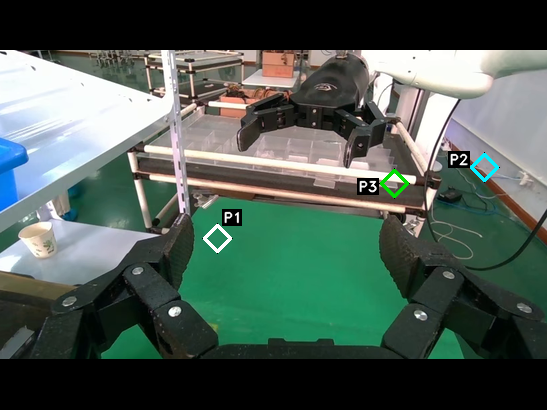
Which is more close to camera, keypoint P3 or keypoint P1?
keypoint P1
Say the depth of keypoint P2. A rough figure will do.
268 centimeters
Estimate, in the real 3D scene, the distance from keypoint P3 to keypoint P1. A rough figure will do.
63 centimeters
